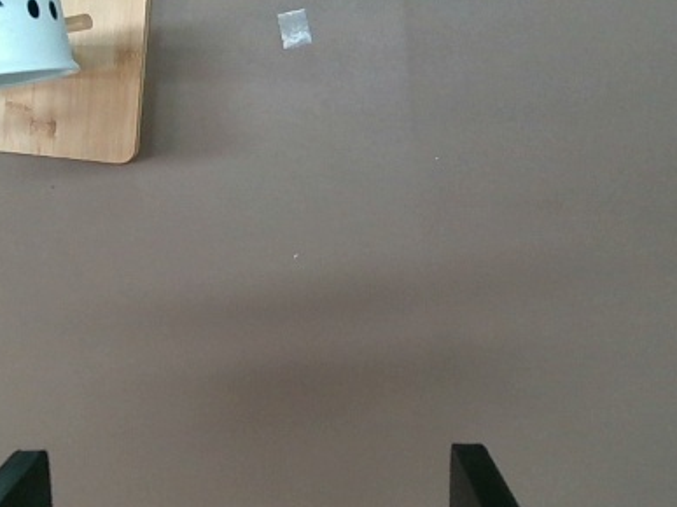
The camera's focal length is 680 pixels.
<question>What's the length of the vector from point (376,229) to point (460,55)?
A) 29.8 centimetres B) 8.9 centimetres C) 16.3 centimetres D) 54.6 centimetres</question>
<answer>C) 16.3 centimetres</answer>
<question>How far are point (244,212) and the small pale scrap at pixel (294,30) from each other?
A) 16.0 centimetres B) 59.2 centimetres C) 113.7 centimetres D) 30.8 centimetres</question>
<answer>A) 16.0 centimetres</answer>
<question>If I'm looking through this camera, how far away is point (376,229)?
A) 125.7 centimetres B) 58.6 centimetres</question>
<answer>B) 58.6 centimetres</answer>
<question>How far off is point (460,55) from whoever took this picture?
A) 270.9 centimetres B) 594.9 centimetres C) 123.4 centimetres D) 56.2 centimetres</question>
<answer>D) 56.2 centimetres</answer>
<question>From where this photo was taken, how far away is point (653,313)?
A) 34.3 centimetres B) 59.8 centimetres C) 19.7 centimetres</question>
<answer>B) 59.8 centimetres</answer>
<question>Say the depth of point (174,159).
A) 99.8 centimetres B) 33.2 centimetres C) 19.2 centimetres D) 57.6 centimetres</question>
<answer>D) 57.6 centimetres</answer>
